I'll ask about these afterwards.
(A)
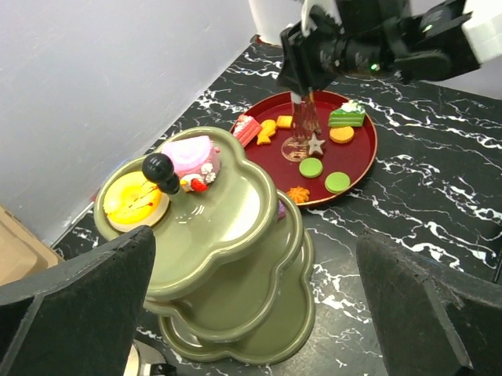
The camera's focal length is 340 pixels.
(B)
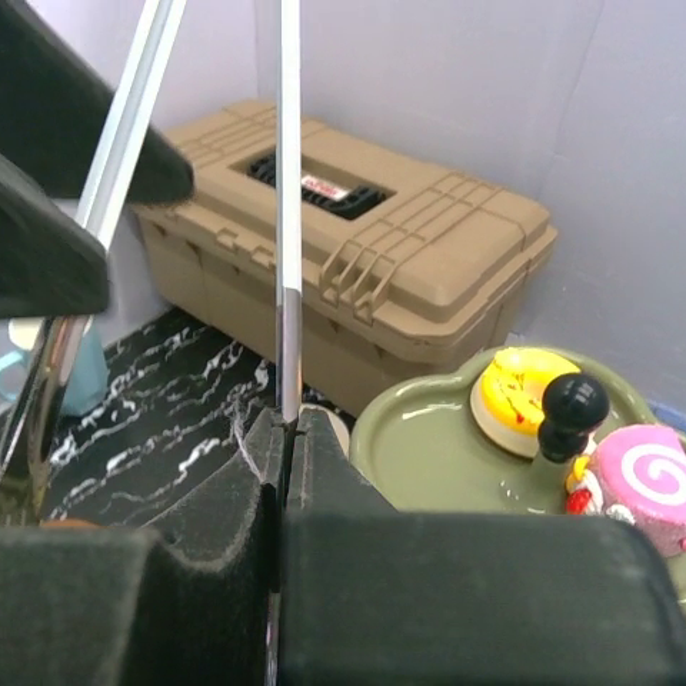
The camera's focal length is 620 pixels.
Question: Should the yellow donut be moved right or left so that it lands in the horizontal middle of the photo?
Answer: Left.

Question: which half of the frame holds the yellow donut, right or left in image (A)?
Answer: Left.

